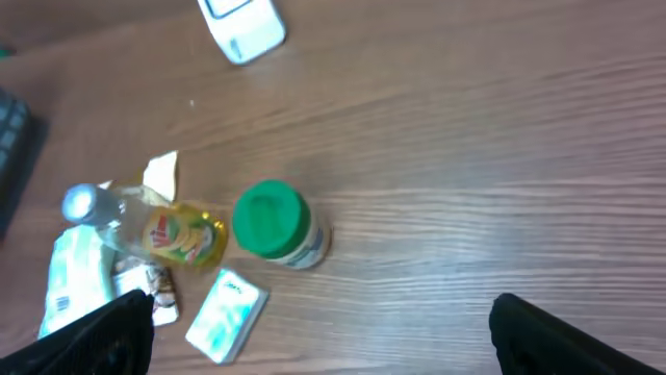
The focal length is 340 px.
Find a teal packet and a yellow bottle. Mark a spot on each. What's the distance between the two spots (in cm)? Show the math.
Teal packet: pixel (234, 302), depth: about 32.9 cm
Yellow bottle: pixel (158, 229), depth: about 30.2 cm
Gap in the image plane: about 9.6 cm
Depth gap = 32.9 - 30.2 = 2.7 cm
Total distance = sqrt(gap in the image plane^2 + depth gap^2) = sqrt(9.6^2 + 2.7^2) = 10.0 cm
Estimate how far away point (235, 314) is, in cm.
32.4
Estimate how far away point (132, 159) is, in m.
0.495
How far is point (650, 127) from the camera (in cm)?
29.4
